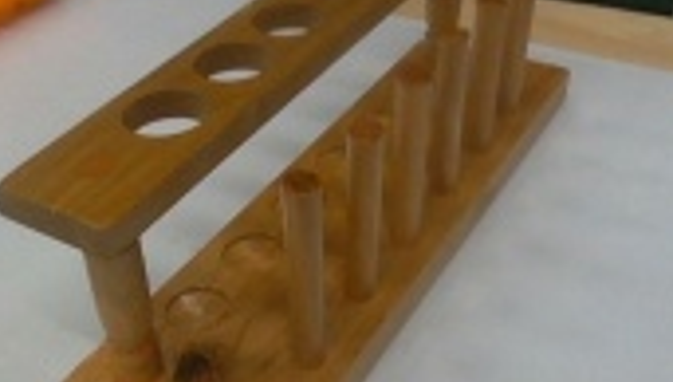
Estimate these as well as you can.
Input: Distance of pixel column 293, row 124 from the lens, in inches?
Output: 14.6 in
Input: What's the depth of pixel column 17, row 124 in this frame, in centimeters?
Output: 37.9 cm
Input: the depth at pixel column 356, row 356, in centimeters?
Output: 23.9 cm
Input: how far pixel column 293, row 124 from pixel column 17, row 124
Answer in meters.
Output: 0.127 m
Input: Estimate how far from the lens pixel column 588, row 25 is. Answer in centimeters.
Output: 48.3 cm
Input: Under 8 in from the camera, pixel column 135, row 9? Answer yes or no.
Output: no
